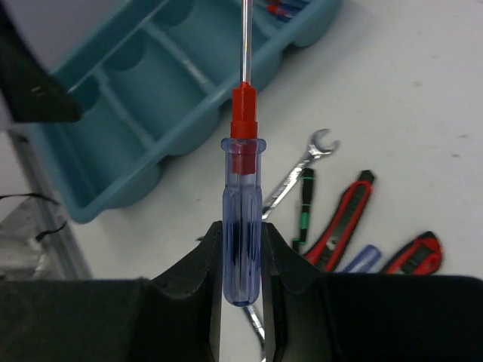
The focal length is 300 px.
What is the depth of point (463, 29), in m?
0.39
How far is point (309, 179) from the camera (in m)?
0.38
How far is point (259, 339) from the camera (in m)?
0.35
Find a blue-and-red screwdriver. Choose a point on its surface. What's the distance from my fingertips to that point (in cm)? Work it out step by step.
Where the fingertips would meet: pixel (241, 229), depth ~ 14.9 cm
Blue-and-red screwdriver: pixel (244, 148), depth ~ 13.1 cm
Forward = object depth - fingertip depth = 13.1 - 14.9 = -1.8 cm
Right of the fingertips ~ 0.2 cm
Down from the fingertips ~ -3.8 cm
Straight-line distance = sqrt(forward**2 + right**2 + down**2) = sqrt((-1.8)**2 + 0.2**2 + (-3.8)**2) = 4.2 cm
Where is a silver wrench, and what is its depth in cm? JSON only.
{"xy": [315, 151], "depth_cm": 40.3}
